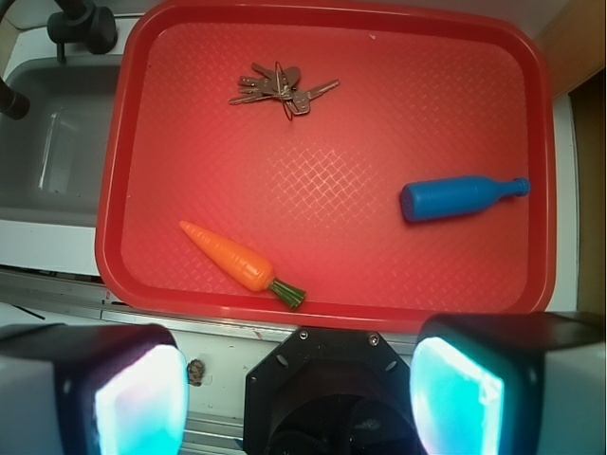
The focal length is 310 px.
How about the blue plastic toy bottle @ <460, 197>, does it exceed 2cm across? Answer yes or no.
yes

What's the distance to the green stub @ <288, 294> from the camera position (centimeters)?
27.2cm

